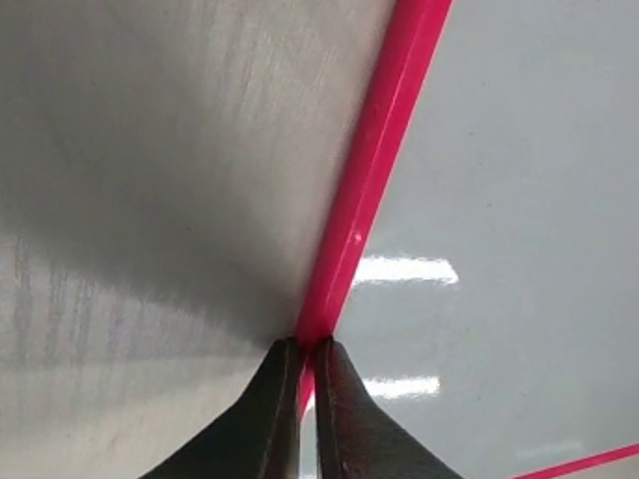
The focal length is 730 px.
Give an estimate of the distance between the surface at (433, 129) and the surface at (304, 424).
approximately 6.0cm
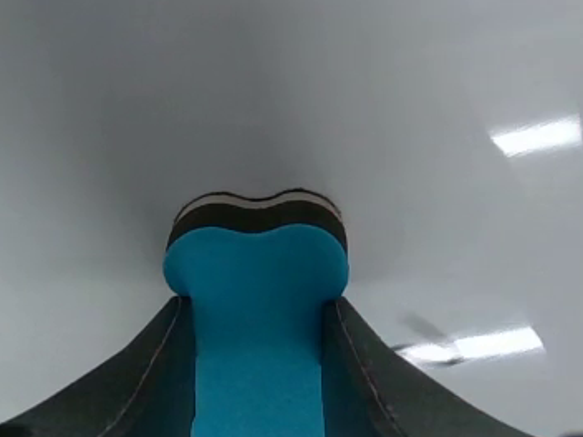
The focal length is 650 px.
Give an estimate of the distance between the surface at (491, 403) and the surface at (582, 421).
approximately 2.8cm
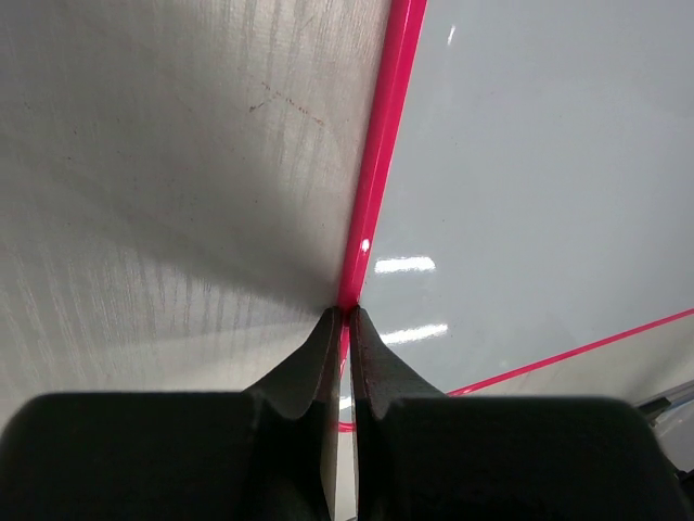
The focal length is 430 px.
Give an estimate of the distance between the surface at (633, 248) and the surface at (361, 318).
approximately 16.1cm
